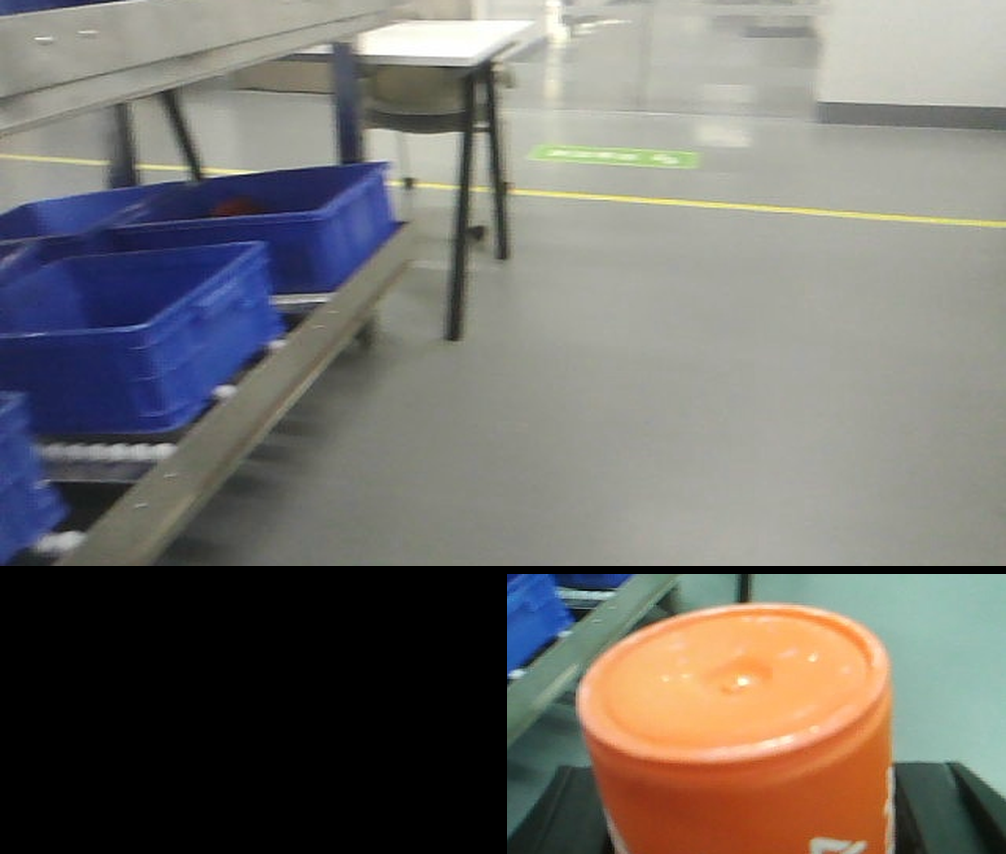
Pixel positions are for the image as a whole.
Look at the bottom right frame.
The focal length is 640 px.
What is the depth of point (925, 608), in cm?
208.6
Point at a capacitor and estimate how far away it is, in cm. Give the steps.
Pixel: (737, 718)
Edge pixels: (597, 785), (894, 783)
Span in the image = sqrt((894 - 597)^2 + (785 - 783)^2) = 297 px
True span ≈ 4.2 cm
Depth = focal length * true span / span in the image = 640 * 4.2 / 297 = 9.1 cm
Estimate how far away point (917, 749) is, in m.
1.587
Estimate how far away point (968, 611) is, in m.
2.050
